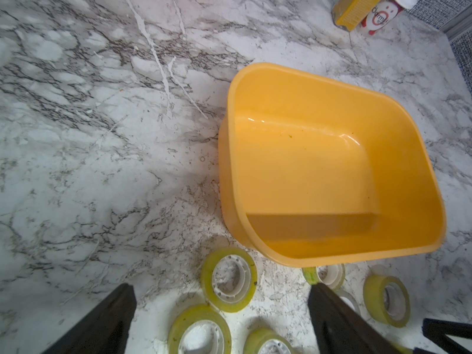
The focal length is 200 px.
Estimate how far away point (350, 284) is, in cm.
21.6
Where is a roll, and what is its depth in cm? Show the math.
Position in the image: (231, 300)
Endpoints: (200, 279), (257, 279)
Size in pixels = 257 − 200 = 57 px
Real size ≈ 4.8 cm
Depth = focal length × real size ÷ size in pixels = 200 × 4.8 ÷ 57 = 16.8 cm
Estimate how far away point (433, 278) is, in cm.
26.3
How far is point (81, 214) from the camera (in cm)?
15.4
